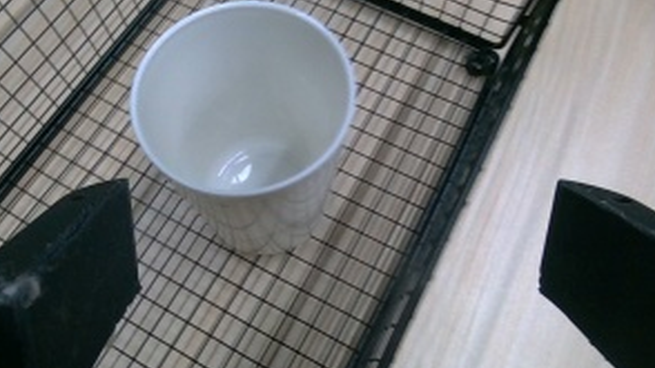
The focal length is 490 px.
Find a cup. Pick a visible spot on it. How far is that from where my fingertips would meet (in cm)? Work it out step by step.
Where the fingertips would meet: pixel (337, 201), depth ~ 11.4 cm
Cup: pixel (241, 126), depth ~ 24.5 cm
Forward = object depth - fingertip depth = 24.5 - 11.4 = 13.1 cm
Right of the fingertips ~ -3.7 cm
Down from the fingertips ~ -3.0 cm
Distance = sqrt(forward**2 + right**2 + down**2) = sqrt(13.1**2 + (-3.7)**2 + (-3.0)**2) = 13.9 cm
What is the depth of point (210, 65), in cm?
19.1
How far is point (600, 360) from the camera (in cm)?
22.8
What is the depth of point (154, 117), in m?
0.170
